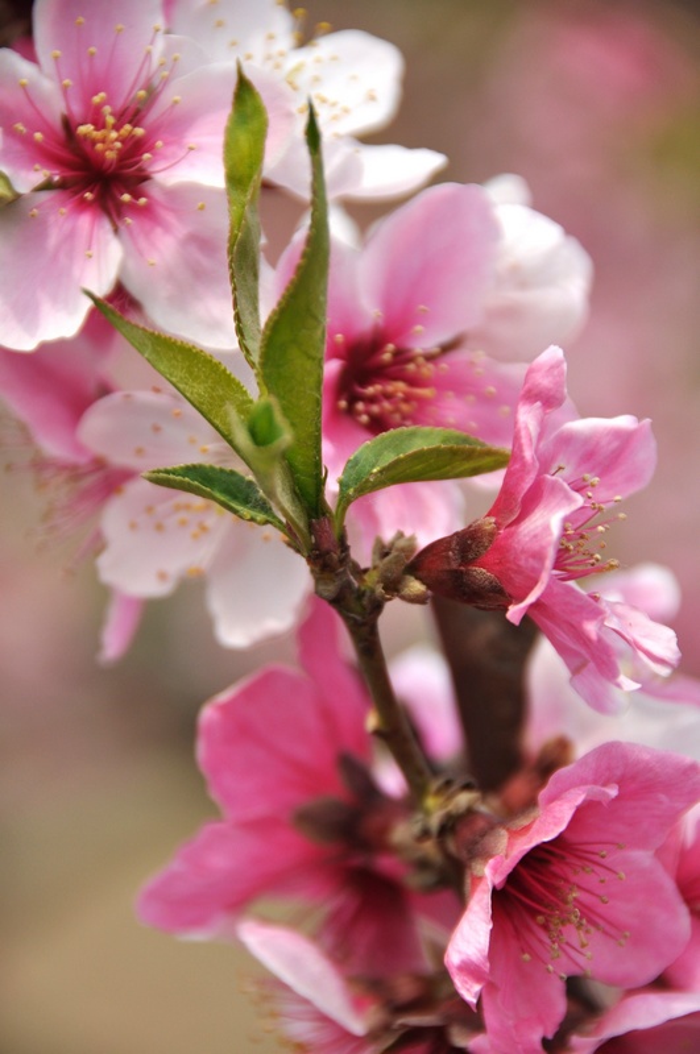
(1) Camera-to-pink petal located at column 228, row 876 range? Reply in plain English.
Solution: Maybe 0.155 m.
(2) Could you check if the reddish bud scale located at column 460, row 568 is closer to the camera than 0.052 m? (Y/N)
Solution: N
(3) Looking at this photo, what's the depth of the magenta flower located at column 411, row 347? Reply in plain English.
Solution: The magenta flower located at column 411, row 347 sits about 0.146 m away.
(4) Which has more distance from the camera: the green leaf located at column 303, row 343 or the flower center located at column 102, row 135? Reply in plain English.
Solution: The flower center is the more distant one.
